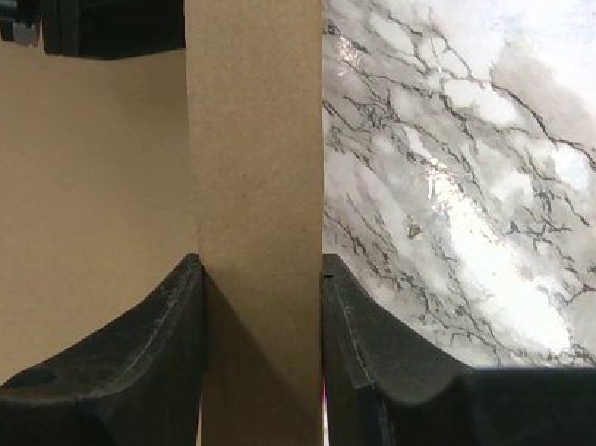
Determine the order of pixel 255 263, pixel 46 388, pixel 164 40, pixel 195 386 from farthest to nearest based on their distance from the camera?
1. pixel 164 40
2. pixel 255 263
3. pixel 195 386
4. pixel 46 388

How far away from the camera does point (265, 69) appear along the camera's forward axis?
119 mm

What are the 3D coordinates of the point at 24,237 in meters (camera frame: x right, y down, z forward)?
(-0.127, 0.007, 0.263)

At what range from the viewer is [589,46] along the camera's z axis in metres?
0.237

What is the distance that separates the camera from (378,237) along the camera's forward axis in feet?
0.844

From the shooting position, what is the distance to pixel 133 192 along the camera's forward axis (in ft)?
0.841

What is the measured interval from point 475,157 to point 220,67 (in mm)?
159

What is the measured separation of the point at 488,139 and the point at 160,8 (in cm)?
14.7

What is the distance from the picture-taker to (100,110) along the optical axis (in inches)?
9.91

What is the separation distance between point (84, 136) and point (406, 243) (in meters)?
0.151

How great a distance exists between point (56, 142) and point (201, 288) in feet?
0.548

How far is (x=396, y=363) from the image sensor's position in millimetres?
79

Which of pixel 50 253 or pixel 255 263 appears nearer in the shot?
pixel 255 263

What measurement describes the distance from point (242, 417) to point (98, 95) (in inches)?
6.71

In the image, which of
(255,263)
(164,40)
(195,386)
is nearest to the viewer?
(195,386)

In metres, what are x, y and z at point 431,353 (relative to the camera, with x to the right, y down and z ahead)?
(0.019, 0.019, 0.084)

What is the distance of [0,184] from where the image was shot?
0.261m

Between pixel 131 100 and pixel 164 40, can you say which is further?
pixel 131 100

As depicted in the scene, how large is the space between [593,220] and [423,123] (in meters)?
0.084

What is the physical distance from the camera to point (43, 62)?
0.250 m

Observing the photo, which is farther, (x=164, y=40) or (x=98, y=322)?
(x=98, y=322)

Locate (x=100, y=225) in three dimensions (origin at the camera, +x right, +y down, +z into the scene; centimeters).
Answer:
(-9.0, 0.1, 26.0)

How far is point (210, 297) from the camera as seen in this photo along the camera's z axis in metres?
0.129
